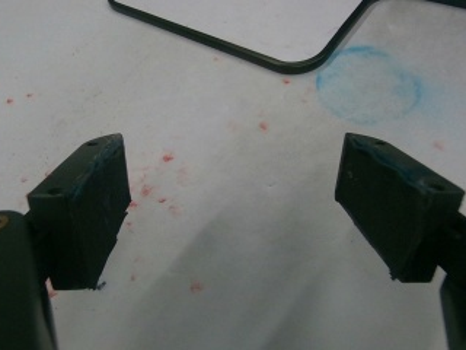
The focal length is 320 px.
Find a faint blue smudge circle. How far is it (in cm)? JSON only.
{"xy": [366, 82], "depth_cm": 14.8}
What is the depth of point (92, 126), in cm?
16.2
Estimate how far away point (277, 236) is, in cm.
11.9
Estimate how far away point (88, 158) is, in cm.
9.0
